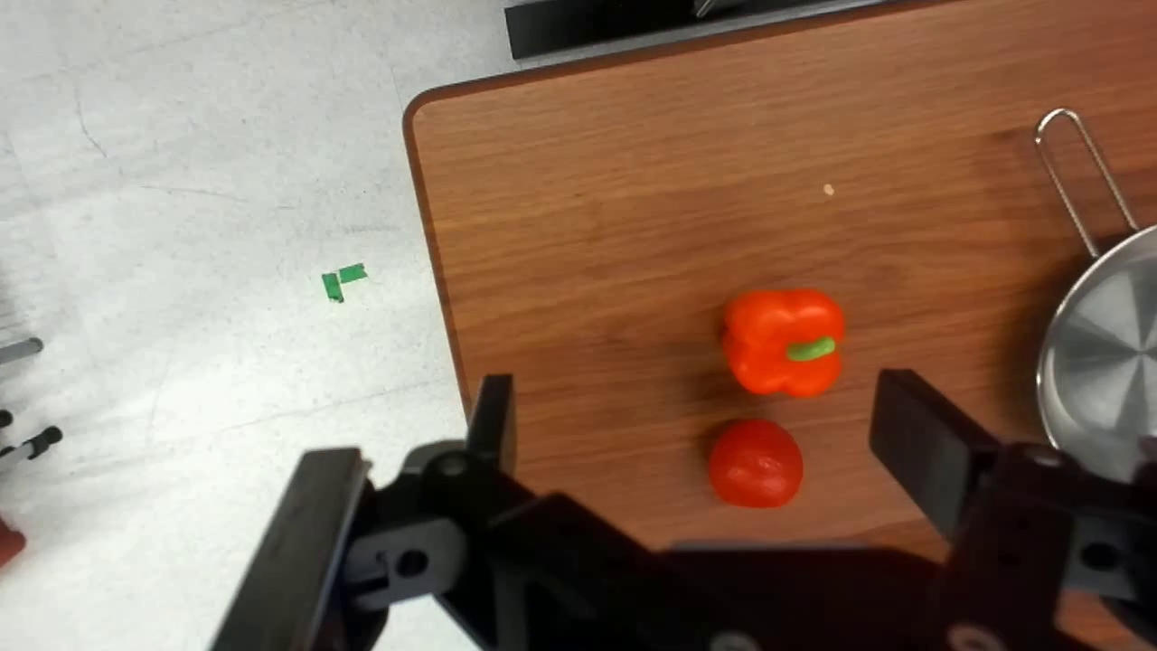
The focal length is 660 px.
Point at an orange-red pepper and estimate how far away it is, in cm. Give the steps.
Position in the image: (785, 324)
Opposite edges: (779, 389), (786, 291)
Span in pixels = √((786 − 779)² + (389 − 291)²) = 98 px
Actual span ≈ 4.0 cm
Depth = focal length × actual span / span in pixels = 660 × 4.0 / 98 = 26.9 cm
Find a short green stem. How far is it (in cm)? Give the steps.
Position in the image: (809, 351)
Opposite edges: (786, 355), (835, 344)
Span in pixels = √((835 − 786)² + (355 − 344)²) = 50 px
Actual span ≈ 1.9 cm
Depth = focal length × actual span / span in pixels = 660 × 1.9 / 50 = 25.1 cm
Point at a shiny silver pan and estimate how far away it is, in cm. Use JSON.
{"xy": [1098, 351], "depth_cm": 32.2}
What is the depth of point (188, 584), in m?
1.145
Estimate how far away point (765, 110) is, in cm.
30.3
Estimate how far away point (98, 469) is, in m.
1.090
